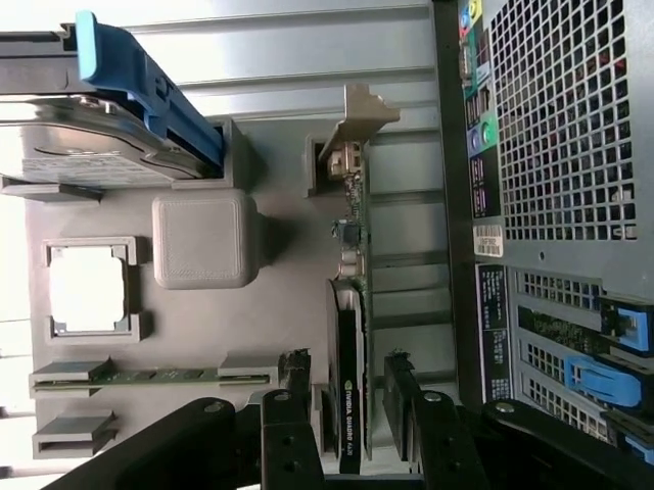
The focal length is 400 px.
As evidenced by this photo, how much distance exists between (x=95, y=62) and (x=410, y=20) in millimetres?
222

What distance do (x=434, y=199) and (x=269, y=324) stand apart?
0.13 metres

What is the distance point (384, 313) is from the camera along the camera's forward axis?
0.866 ft

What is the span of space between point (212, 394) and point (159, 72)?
7.74 inches

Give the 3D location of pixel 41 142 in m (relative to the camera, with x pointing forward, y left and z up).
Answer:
(0.131, 0.094, 0.036)

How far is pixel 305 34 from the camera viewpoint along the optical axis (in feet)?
0.85

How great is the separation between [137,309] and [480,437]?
0.22m

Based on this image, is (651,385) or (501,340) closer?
(651,385)

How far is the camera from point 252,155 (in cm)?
25.5

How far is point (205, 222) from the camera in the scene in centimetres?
11.5

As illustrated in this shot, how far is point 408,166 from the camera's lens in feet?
0.85

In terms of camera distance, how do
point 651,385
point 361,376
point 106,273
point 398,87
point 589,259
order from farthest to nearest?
point 398,87 > point 106,273 > point 361,376 > point 589,259 > point 651,385

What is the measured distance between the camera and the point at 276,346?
258mm

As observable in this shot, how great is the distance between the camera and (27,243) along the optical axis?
0.25m

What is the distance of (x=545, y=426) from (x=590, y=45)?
12.3cm

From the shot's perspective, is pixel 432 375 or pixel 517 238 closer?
pixel 517 238

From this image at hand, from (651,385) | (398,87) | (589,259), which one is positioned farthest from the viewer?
(398,87)

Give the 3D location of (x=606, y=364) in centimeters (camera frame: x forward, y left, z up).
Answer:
(13.2, -9.3, -3.8)

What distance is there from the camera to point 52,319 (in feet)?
0.79

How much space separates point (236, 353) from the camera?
0.26m

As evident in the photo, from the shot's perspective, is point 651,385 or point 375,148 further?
point 375,148

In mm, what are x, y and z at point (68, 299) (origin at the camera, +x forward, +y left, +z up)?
(238, 153, -30)

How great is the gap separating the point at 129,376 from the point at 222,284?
0.546 ft
